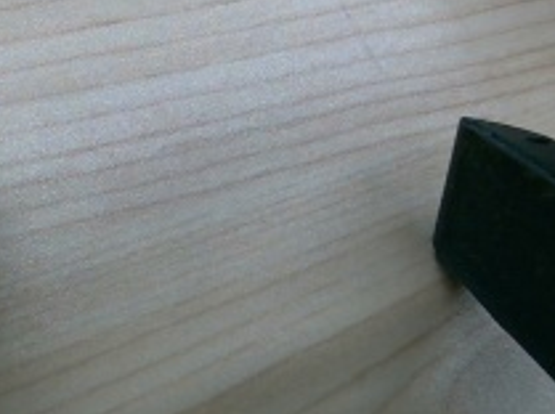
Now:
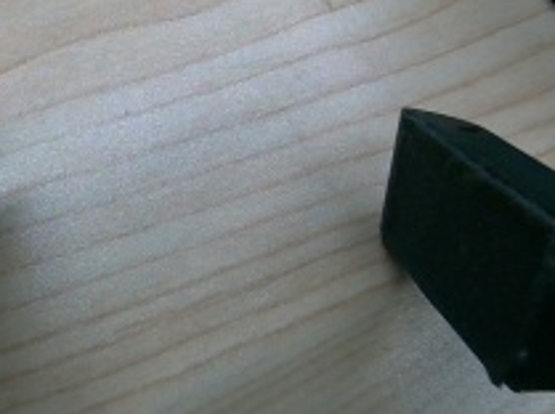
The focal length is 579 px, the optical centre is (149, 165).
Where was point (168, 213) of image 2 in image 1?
[215, 59]
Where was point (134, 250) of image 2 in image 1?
[181, 86]
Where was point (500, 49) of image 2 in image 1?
out of view
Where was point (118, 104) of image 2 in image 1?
out of view
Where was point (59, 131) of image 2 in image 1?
out of view
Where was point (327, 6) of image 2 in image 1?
out of view
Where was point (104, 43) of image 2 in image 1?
out of view
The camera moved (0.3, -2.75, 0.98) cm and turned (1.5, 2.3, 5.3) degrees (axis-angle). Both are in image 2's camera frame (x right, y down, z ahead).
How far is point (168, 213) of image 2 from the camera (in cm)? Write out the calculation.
In image 1: (215, 59)
Lens distortion: small
With the camera's turn undone = (215, 59) rotated by (-1.5, -2.3, -5.3) degrees = (182, 70)
Parallax in y = 70 - 213 = -143 px
Pixels from centre = 70 - 165 = -95 px
Depth = (focal length * move down - pixels from centre * move ahead) / parallax = (579 * (-2.75) - (-95) * 0.98) / (-143) = (-1592.25 - (-93.1)) / (-143) = -1499.15 / (-143) = 10.5 cm
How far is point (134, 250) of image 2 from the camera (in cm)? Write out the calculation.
In image 1: (181, 86)
Lens distortion: small
With the camera's turn undone = (181, 86) rotated by (-1.5, -2.3, -5.3) degrees = (151, 100)
Parallax in y = 100 - 250 = -150 px
Pixels from centre = 100 - 165 = -65 px
Depth = (focal length * move down - pixels from centre * move ahead) / parallax = (579 * (-2.75) - (-65) * 0.98) / (-150) = (-1592.25 - (-63.7)) / (-150) = -1528.55 / (-150) = 10.2 cm
